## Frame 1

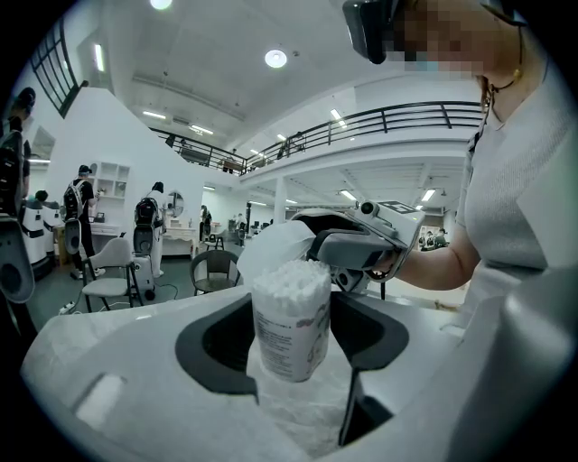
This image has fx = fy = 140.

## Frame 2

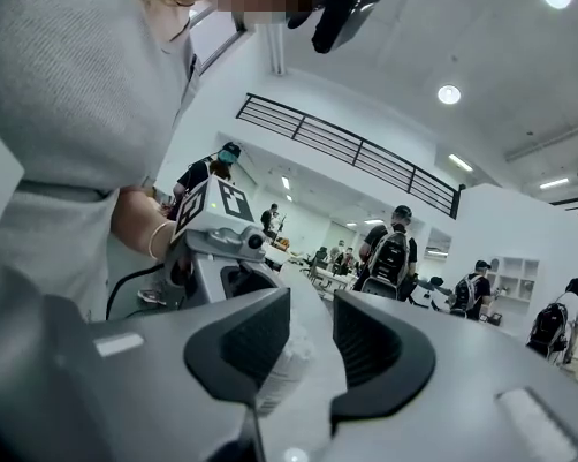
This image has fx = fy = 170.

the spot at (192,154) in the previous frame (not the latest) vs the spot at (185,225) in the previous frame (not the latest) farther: the spot at (192,154) in the previous frame (not the latest)
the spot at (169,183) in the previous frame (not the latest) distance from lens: 2.3 metres
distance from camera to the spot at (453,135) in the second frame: 3.3 metres
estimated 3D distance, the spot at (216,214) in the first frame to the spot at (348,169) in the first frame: 5.2 metres
